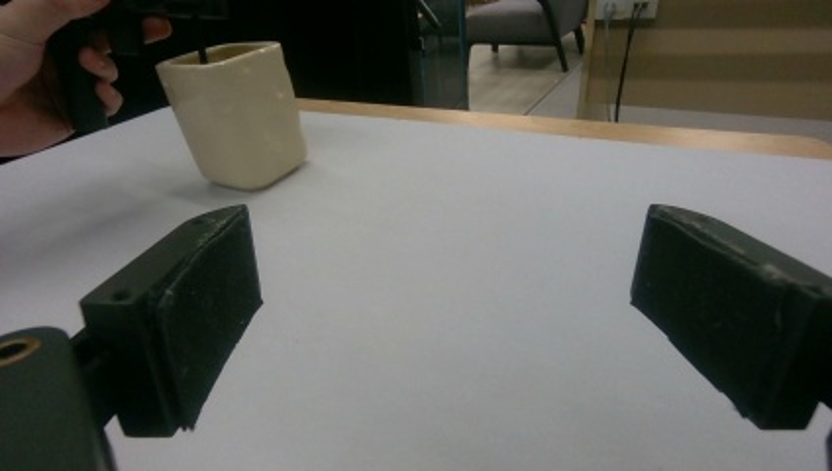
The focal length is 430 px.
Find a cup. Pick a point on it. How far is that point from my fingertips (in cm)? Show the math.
Where the fingertips would meet: pixel (448, 260), depth ≈ 11.2 cm
Cup: pixel (230, 93), depth ≈ 32.4 cm
Forward = object depth - fingertip depth = 32.4 - 11.2 = 21.2 cm
Right of the fingertips ≈ -15.0 cm
Down from the fingertips ≈ -11.5 cm
Distance = sqrt(forward^2 + right^2 + down^2) = sqrt(21.2^2 + (-15.0)^2 + (-11.5)^2) = 28.4 cm
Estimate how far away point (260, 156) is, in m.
0.36
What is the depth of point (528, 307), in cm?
22.7
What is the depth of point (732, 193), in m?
0.29
